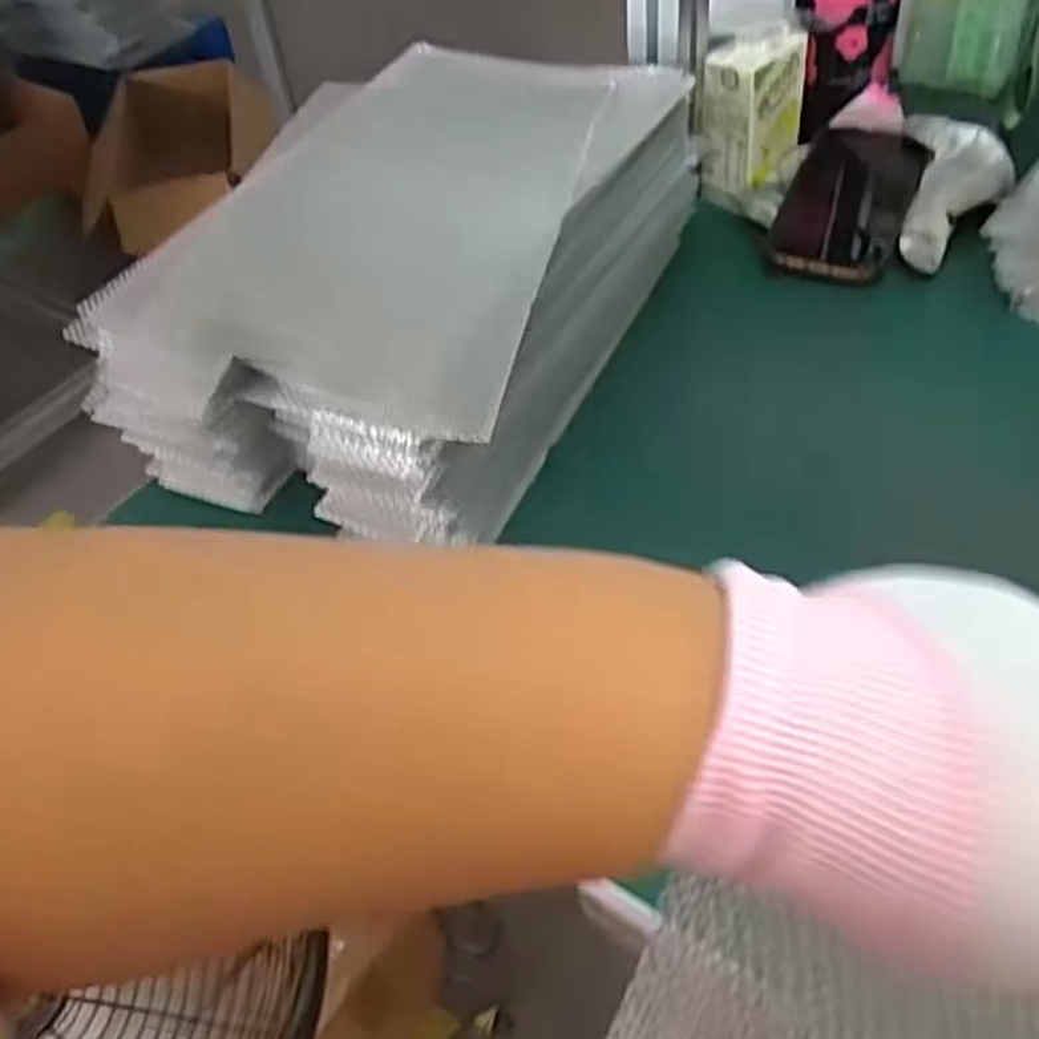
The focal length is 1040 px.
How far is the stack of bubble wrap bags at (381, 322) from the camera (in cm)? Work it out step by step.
Edge pixels: (83, 302), (649, 298)
True span ≈ 34.7 cm
Span in the image = √((649 − 83)² + (302 − 298)²) = 566 px
Depth = focal length × true span / span in the image = 1040 × 34.7 / 566 = 63.8 cm
